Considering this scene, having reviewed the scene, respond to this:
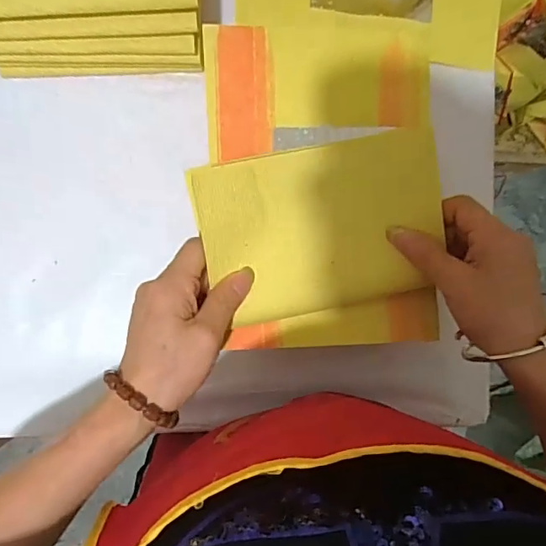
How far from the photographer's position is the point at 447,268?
0.314 m

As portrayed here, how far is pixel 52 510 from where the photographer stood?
0.273m

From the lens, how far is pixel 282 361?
0.460 meters

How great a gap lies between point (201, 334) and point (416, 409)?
0.251 meters

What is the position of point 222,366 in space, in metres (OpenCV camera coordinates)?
(-0.047, 0.085, 0.454)

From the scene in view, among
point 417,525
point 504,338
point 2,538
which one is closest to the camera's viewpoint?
point 417,525

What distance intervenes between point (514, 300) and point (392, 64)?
0.191m

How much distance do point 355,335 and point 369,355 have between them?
112 millimetres

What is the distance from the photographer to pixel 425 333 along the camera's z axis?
14.03 inches

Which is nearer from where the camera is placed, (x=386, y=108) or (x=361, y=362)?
(x=386, y=108)

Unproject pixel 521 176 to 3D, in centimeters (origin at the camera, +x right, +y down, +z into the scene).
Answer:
(65.4, -25.3, 130.5)

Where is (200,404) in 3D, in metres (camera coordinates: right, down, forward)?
(-0.065, 0.118, 0.441)

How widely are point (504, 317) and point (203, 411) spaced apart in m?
0.266

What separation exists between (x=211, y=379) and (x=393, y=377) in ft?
0.549

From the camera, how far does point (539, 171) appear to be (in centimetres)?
128.6

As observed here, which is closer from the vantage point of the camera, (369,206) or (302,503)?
(302,503)

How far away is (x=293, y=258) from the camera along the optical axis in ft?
1.091

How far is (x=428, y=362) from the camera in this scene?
0.453 m

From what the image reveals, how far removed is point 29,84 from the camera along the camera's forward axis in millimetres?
436

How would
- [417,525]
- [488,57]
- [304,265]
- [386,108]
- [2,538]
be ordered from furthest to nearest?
[488,57], [386,108], [304,265], [2,538], [417,525]

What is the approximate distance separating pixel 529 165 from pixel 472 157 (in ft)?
3.209

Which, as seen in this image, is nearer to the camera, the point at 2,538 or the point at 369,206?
the point at 2,538

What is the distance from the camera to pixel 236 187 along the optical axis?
0.315 meters
